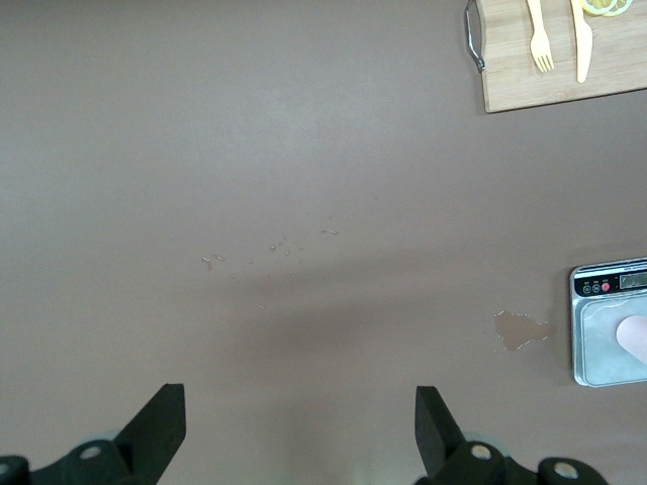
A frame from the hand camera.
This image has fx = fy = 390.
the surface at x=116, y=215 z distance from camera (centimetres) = 60
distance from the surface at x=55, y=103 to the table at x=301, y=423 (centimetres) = 63
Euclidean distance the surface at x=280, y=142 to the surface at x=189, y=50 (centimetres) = 18
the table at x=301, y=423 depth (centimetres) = 66
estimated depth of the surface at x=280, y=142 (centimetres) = 59
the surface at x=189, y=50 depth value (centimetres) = 56
